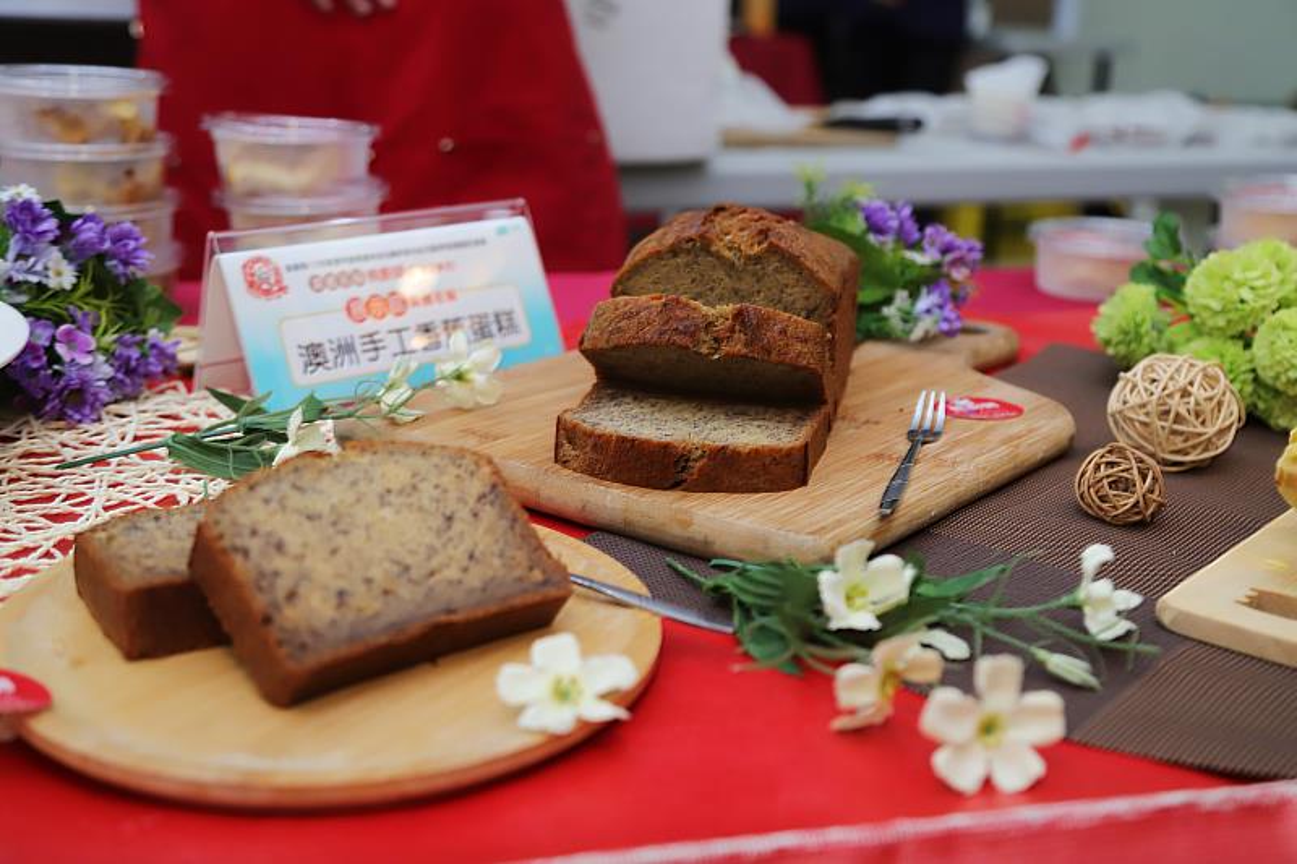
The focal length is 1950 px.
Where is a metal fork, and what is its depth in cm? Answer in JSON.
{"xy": [916, 438], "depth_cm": 90.6}
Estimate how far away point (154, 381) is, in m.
1.04
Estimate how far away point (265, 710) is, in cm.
66.6
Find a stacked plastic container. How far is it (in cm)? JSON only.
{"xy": [292, 169], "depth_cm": 110.6}
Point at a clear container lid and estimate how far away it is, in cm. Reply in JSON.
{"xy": [287, 128], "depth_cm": 110.4}
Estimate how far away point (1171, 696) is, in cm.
71.1
